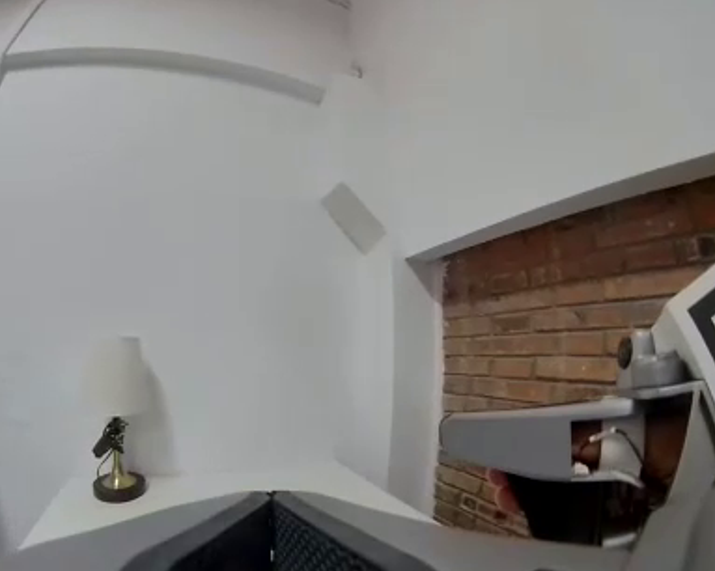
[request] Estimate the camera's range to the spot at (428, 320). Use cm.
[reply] Somewhere near 100.1 cm.
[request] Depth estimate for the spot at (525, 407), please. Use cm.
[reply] Somewhere near 71.8 cm.
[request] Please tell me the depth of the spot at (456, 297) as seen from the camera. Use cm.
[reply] 99.5 cm from the camera.
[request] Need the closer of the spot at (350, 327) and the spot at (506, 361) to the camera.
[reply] The spot at (506, 361), I think.
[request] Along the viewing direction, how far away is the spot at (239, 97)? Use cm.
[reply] Approximately 99.0 cm.
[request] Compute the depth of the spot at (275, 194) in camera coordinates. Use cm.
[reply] 95.6 cm, roughly.
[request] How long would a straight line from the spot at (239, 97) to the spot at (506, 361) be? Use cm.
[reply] I'd say 130.3 cm.
